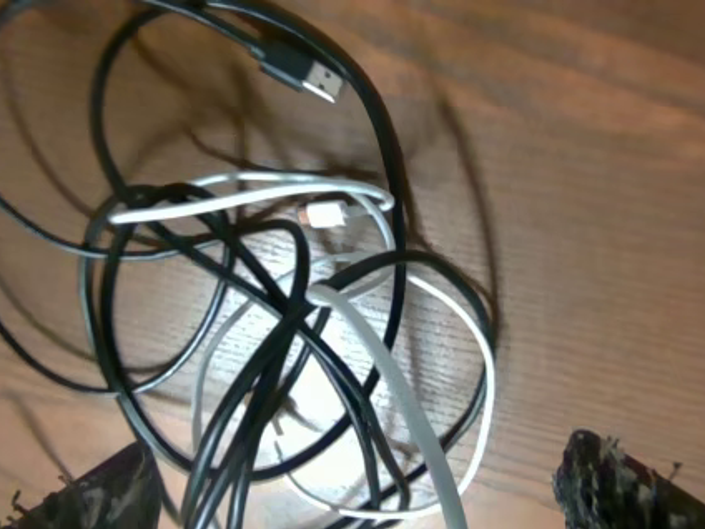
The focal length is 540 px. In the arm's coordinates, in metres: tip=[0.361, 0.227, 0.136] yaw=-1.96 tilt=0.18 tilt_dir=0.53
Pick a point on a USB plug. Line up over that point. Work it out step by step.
USB plug: at (301, 70)
Going straight down, the gripper lands at: (395, 276)
Gap right in the image: about -0.037 m
Gap up in the image: about 0.080 m
Image right, in the arm's axes = (cos(yaw), sin(yaw)) = (cos(-1.96), sin(-1.96)) = (-0.379, -0.925)
Image up, in the arm's axes = (-sin(yaw), cos(yaw)) = (0.925, -0.379)
Move = gap right * image right + gap up * image up = -0.037 * (-0.379, -0.925) + 0.080 * (0.925, -0.379) = (0.088, 0.004) m
New position = tip + move = (0.361, 0.227) + (0.088, 0.004) = (0.449, 0.231) m
Distance to move = sqrt(0.088^2 + 0.004^2) = 0.088 m
Already lined up (within 0.02 m)? 0.088 >= 0.02, so no
